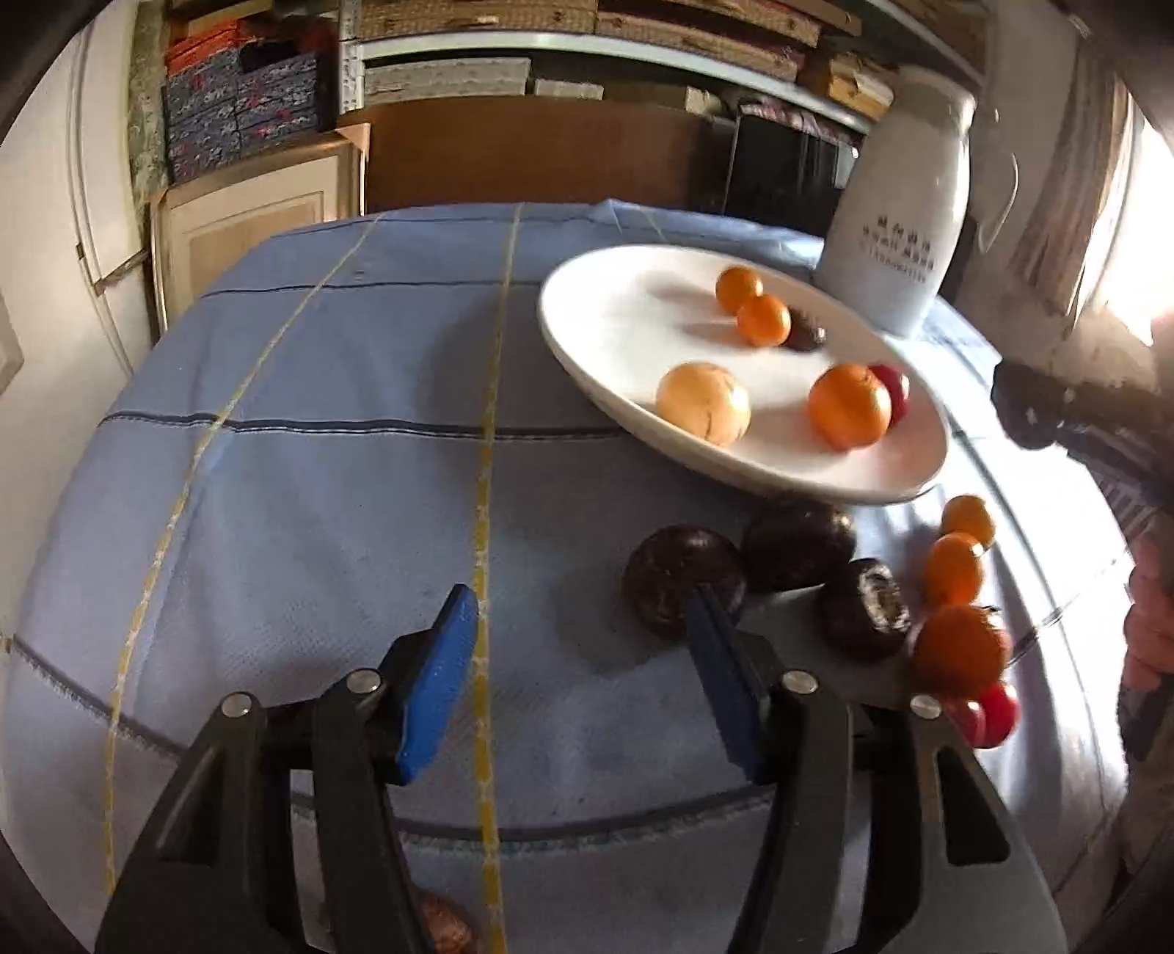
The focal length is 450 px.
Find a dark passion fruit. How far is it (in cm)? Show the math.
Location: (678, 579)
Edges: (632, 612), (728, 539)
Size in pixels = sqrt((728 - 632)^2 + (612 - 539)^2) = 121 px
Actual size ≈ 4.1 cm
Depth = focal length * actual size / size in pixels = 450 * 4.1 / 121 = 15.2 cm
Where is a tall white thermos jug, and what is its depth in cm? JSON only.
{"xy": [902, 219], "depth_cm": 28.9}
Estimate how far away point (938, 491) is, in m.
0.22
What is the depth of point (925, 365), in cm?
33.8
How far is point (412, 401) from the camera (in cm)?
21.5
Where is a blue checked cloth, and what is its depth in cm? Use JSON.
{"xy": [330, 478], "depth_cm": 17.7}
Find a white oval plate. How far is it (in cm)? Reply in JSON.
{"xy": [624, 315], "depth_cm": 27.5}
